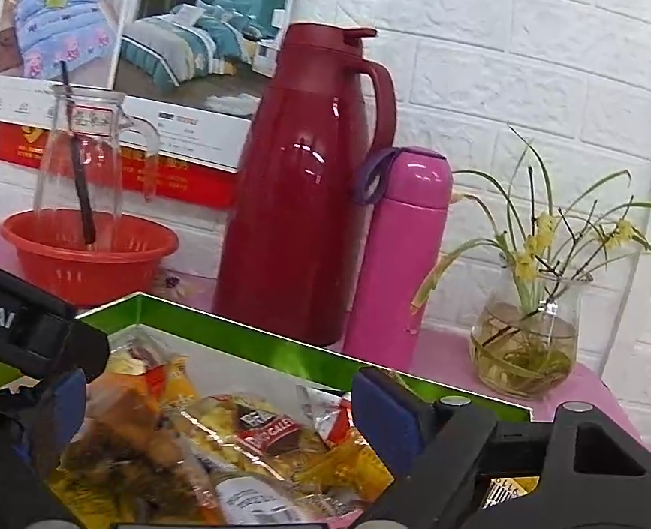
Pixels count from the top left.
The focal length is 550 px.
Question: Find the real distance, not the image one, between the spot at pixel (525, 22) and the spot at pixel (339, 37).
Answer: 0.222 meters

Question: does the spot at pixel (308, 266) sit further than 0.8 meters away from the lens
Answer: no

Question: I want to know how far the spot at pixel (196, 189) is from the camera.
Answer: 0.618 meters

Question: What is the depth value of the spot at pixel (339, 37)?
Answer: 0.477 meters

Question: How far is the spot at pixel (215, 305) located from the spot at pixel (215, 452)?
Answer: 0.296 meters

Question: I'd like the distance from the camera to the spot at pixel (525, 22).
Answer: 0.536 meters

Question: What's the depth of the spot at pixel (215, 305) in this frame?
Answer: 0.552 meters

